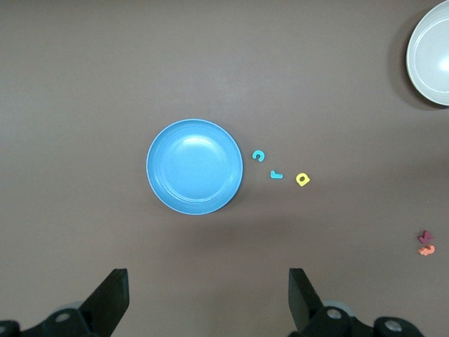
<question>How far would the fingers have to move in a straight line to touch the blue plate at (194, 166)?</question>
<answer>~42.3 centimeters</answer>
